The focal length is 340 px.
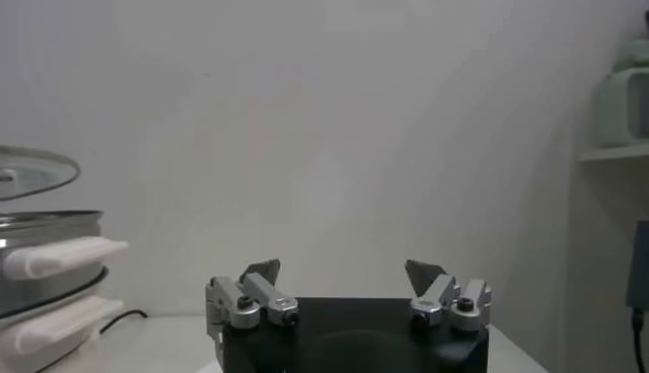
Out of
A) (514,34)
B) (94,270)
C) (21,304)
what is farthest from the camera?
(514,34)

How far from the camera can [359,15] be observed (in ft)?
2.12

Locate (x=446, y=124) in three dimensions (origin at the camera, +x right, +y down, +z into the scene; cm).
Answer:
(22.9, -12.8, 65.0)

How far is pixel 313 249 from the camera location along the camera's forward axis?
657mm

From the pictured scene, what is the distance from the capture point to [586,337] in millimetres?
658

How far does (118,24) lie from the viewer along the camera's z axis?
25.65 inches

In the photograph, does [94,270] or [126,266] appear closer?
[94,270]

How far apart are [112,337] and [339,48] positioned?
0.66m

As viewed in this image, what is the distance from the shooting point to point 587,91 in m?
0.65

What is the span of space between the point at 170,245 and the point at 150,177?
0.456 feet

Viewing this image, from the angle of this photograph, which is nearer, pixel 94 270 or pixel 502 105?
pixel 94 270

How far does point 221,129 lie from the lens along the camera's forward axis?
2.143ft

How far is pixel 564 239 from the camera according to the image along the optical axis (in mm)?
654

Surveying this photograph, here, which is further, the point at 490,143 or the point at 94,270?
the point at 490,143

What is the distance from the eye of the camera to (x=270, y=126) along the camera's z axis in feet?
2.14

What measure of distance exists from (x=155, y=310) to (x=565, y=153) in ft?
2.81

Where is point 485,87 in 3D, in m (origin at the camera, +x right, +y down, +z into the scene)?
(0.304, -0.199, 0.648)

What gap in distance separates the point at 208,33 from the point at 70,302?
530 millimetres

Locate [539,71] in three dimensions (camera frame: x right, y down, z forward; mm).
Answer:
(411, -231, 647)

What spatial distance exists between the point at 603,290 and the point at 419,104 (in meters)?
0.52

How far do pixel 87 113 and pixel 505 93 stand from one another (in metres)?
0.82

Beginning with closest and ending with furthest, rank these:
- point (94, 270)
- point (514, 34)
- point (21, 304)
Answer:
point (21, 304), point (94, 270), point (514, 34)

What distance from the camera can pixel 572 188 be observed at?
65.2cm
